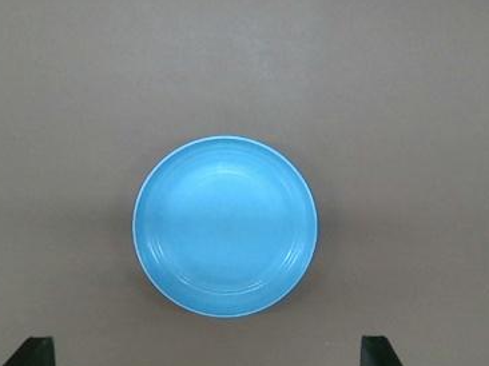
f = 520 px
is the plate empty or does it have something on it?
The plate is empty.

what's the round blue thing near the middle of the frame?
It looks like a plate.

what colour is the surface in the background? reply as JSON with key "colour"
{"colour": "grey"}

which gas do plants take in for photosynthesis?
Carbon dioxide

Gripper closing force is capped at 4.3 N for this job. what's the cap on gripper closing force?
4.3 N

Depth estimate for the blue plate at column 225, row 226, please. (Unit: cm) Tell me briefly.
Measured from the camera, the blue plate at column 225, row 226 is 57.3 cm away.

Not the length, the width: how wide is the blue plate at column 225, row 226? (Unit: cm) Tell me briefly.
The real-world width of the blue plate at column 225, row 226 is close to 19.8 cm.

